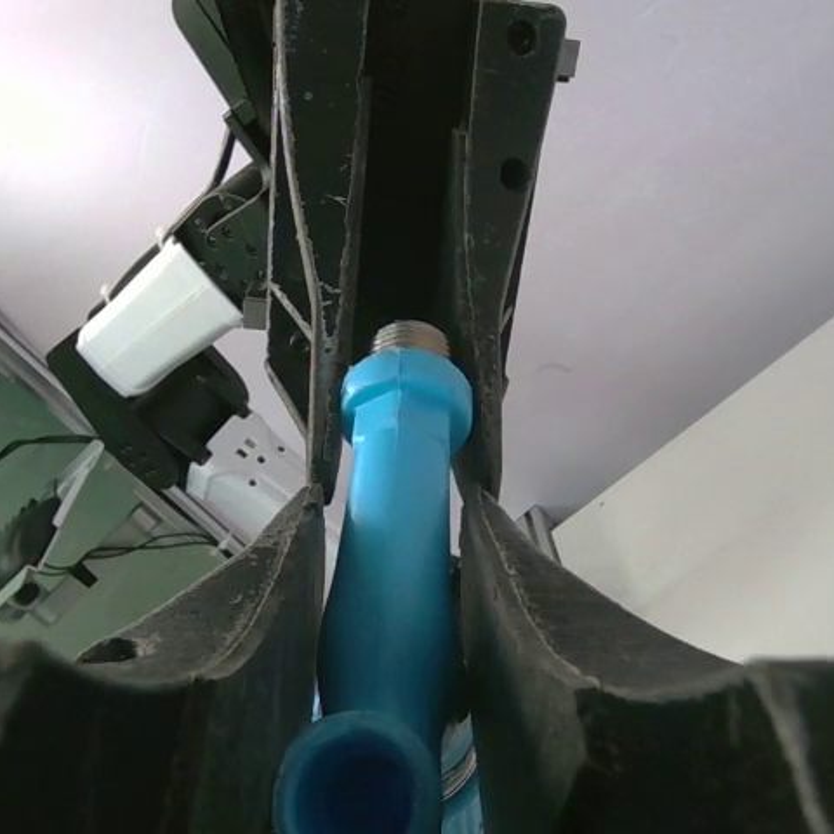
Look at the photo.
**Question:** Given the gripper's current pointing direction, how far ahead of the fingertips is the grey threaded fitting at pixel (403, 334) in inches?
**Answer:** Roughly 1.2 in.

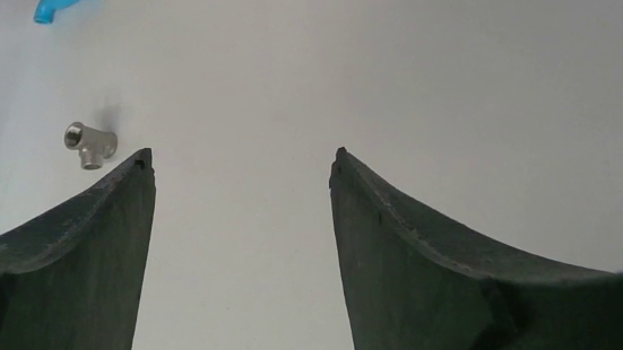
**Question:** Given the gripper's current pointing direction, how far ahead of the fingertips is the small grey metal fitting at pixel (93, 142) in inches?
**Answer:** Roughly 6.7 in.

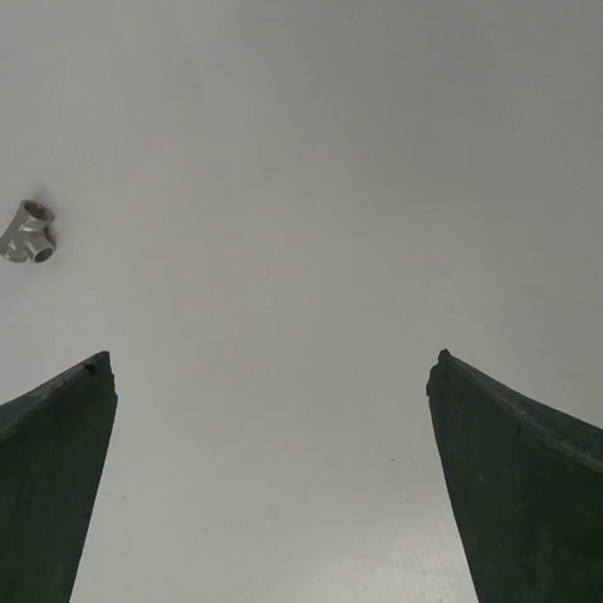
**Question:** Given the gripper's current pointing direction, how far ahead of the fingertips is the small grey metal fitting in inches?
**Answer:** Roughly 8.5 in.

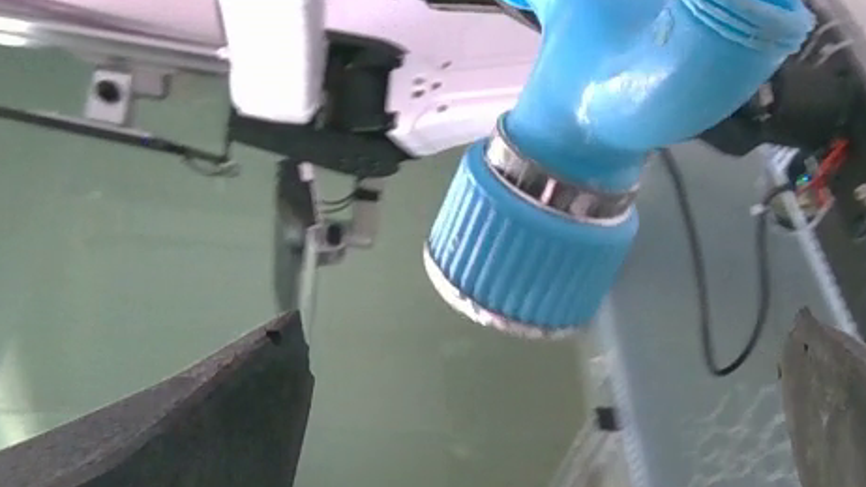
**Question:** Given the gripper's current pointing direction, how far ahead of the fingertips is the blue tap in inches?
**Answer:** Roughly 0.7 in.

